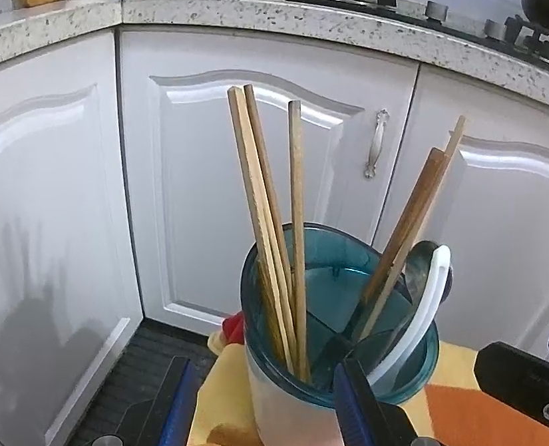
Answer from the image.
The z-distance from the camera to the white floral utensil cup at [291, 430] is 219 millimeters.
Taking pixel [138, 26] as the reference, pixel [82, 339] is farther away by 119 millimeters.
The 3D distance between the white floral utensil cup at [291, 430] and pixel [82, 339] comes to 585 millimeters.
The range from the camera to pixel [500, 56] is 433 millimeters.
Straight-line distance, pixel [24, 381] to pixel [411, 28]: 732 millimeters.
